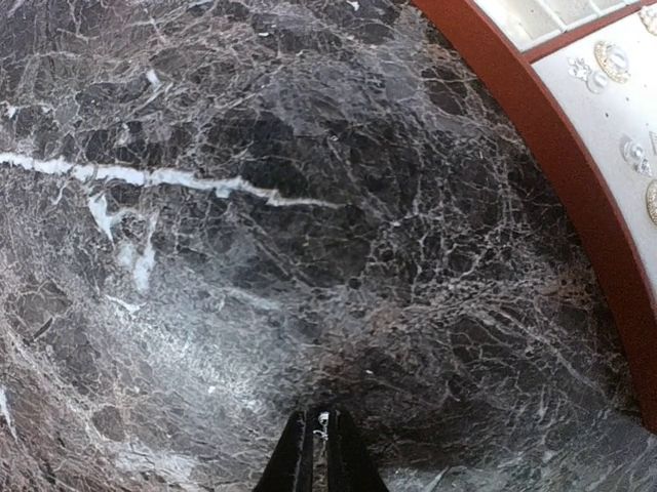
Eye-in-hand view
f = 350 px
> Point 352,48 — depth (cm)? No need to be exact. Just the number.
11
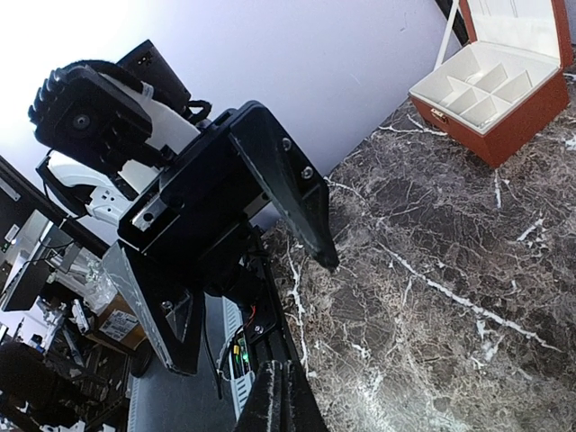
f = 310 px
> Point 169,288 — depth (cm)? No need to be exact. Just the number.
16
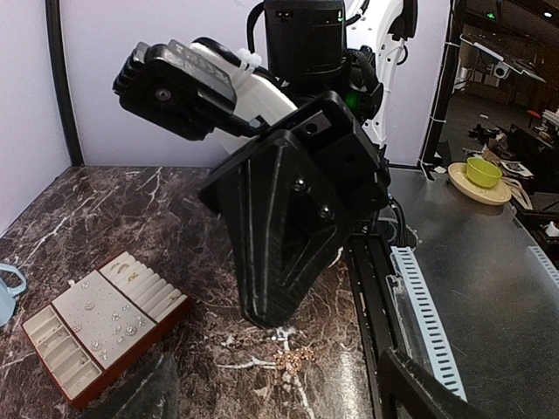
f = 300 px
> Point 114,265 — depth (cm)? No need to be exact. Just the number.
41
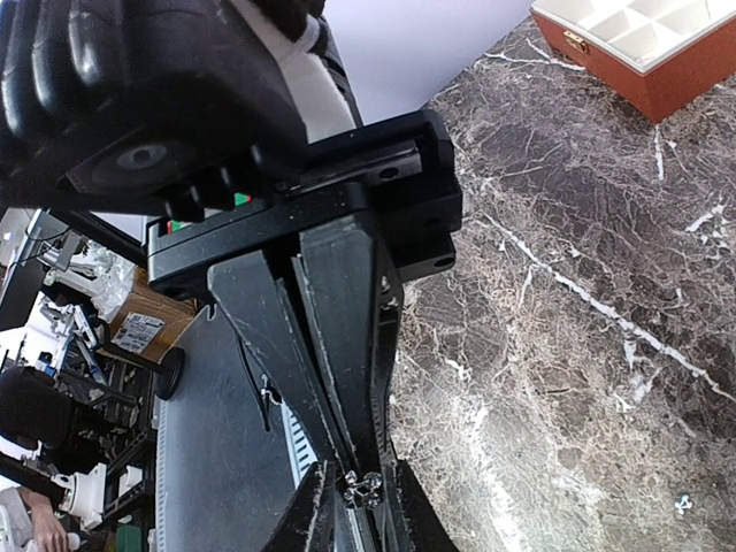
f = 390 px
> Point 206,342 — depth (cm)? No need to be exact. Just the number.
66
